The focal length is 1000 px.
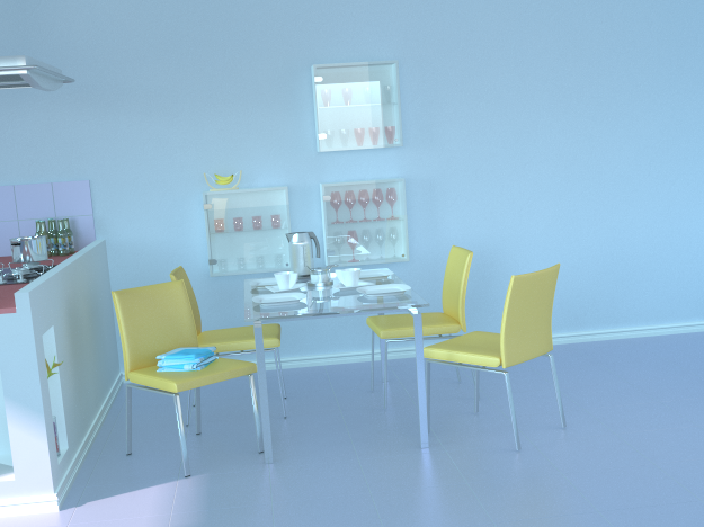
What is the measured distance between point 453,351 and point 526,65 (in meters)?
2.18

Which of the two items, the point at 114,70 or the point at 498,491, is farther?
the point at 114,70

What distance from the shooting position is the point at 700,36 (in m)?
5.65

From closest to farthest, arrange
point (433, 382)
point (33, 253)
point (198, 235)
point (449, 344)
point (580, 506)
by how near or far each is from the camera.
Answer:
1. point (580, 506)
2. point (449, 344)
3. point (33, 253)
4. point (433, 382)
5. point (198, 235)

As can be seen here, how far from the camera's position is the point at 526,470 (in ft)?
12.0

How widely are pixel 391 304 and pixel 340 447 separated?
0.64m

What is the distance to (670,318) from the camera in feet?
19.1

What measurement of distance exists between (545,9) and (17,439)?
362 cm

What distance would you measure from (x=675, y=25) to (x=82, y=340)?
363cm

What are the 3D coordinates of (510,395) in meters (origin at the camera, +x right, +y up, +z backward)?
(0.62, -0.52, -3.89)

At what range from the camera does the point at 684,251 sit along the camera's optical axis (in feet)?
19.0

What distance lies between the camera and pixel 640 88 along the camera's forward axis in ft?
18.5

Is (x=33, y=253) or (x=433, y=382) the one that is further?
(x=433, y=382)

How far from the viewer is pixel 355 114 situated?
5.34 metres

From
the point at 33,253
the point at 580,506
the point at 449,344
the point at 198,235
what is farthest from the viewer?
the point at 198,235

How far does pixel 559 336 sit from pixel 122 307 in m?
2.71

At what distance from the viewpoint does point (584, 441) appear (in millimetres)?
3951

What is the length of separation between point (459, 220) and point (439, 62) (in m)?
0.87

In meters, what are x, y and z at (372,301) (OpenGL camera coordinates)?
(0.08, -0.16, -4.10)

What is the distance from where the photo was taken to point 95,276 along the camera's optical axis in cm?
496

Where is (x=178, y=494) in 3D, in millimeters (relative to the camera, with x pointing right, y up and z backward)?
(-641, -855, -3658)

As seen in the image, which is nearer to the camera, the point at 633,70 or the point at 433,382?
the point at 433,382

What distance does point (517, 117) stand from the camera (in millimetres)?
5590
